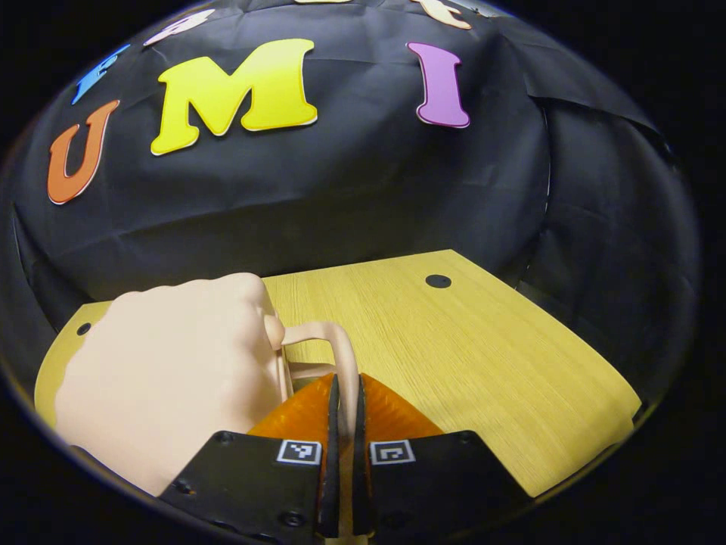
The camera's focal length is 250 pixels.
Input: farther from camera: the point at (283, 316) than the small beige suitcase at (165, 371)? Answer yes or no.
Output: yes
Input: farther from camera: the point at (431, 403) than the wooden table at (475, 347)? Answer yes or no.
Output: no
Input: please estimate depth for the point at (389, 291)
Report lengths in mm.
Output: 445 millimeters
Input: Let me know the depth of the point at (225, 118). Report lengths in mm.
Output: 268 millimeters
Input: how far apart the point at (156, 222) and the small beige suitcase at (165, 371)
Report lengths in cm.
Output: 38.9 centimeters
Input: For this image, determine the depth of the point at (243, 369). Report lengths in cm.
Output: 10.8 centimeters
